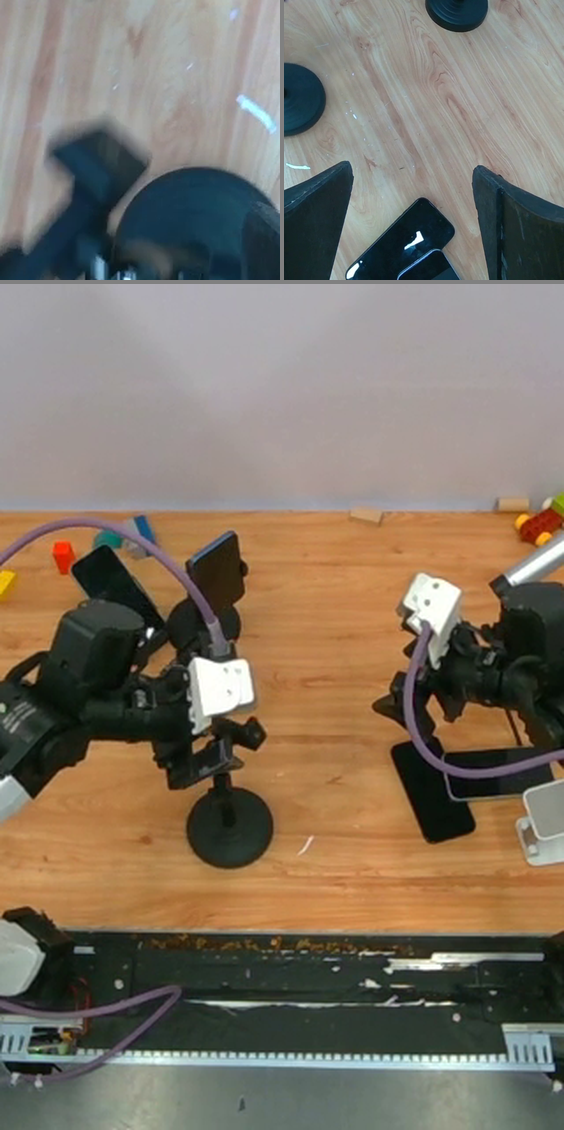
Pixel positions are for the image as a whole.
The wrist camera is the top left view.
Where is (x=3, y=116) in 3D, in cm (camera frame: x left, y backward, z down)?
(10.2, -41.0, -1.7)

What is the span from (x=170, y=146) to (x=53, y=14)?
0.133 metres

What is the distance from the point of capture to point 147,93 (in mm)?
396

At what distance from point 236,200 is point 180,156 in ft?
0.165

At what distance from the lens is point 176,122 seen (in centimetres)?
39.0

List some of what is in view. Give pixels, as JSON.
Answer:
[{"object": "blurred clamp", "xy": [62, 230]}]

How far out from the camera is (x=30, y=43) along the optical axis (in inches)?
16.32

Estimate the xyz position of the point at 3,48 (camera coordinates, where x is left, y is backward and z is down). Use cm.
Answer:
(10.4, -41.7, -6.9)

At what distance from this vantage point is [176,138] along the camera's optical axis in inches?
15.31

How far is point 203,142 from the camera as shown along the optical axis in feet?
1.265

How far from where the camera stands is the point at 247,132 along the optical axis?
0.382m

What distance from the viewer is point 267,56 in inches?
15.21

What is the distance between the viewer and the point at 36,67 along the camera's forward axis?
16.19 inches
